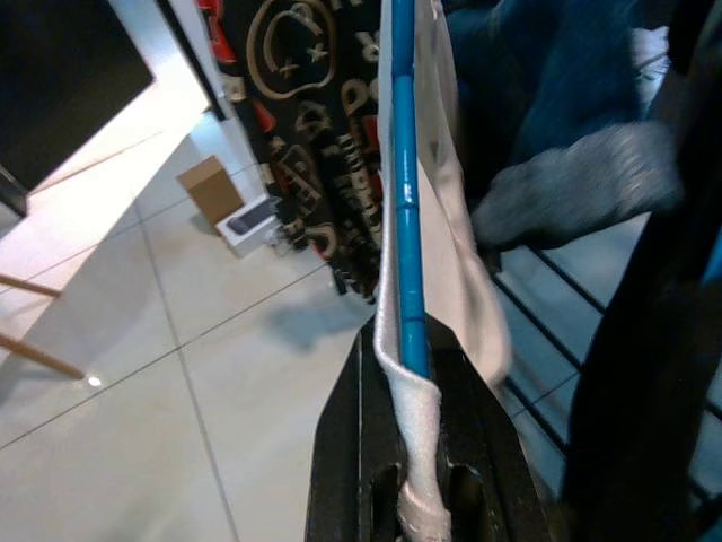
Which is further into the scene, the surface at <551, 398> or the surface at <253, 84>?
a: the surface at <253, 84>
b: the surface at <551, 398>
b
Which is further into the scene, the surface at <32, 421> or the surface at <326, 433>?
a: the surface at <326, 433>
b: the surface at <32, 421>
b
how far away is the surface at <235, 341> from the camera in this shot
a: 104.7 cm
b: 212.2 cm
a
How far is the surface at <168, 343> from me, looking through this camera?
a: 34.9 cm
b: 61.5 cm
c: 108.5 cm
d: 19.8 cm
c
